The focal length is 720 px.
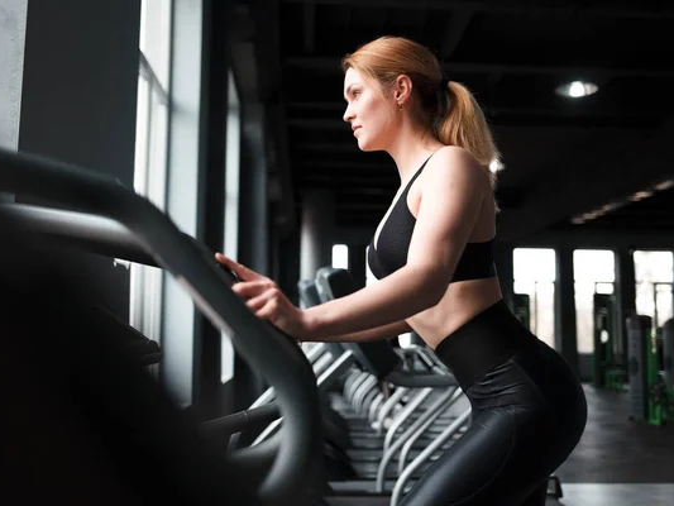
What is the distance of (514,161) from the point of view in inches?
425

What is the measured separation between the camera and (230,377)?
6108 millimetres

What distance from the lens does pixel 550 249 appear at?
51.7 feet

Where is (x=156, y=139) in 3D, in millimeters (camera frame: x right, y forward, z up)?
(-939, 3731, 588)

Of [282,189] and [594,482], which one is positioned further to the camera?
[282,189]

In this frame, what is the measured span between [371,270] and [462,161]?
1.05 feet

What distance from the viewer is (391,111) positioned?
1389 millimetres

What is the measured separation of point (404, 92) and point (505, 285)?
46.5 ft

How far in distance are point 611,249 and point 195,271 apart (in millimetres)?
16656

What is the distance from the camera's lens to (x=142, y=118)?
3427 mm

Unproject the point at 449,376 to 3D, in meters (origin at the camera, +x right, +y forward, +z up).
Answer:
(0.56, 3.54, -0.61)

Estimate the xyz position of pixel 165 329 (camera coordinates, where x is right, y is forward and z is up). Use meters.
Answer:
(-0.87, 3.63, -0.39)

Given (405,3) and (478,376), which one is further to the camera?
(405,3)

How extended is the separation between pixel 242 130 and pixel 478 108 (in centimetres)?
541

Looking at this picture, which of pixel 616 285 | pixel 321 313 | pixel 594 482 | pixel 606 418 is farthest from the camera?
pixel 616 285

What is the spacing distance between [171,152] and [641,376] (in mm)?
5965

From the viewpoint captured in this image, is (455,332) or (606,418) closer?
(455,332)

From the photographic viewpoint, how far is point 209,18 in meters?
3.97

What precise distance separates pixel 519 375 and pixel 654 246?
16134mm

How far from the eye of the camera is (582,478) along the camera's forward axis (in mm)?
4707

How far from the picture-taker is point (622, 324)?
14.2 metres

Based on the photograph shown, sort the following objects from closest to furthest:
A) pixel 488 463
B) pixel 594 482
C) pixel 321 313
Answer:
pixel 321 313 < pixel 488 463 < pixel 594 482

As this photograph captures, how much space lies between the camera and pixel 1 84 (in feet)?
4.05
